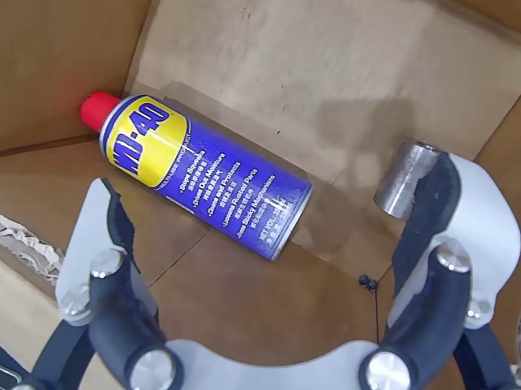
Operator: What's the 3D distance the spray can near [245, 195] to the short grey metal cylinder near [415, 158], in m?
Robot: Close to 0.115 m.
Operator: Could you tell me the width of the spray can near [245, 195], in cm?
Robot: 6.1 cm wide.
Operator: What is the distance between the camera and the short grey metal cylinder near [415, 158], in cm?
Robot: 20.0 cm.
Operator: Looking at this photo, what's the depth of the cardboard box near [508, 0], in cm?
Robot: About 16.1 cm.
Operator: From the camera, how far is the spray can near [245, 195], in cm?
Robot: Somewhere near 20.8 cm.
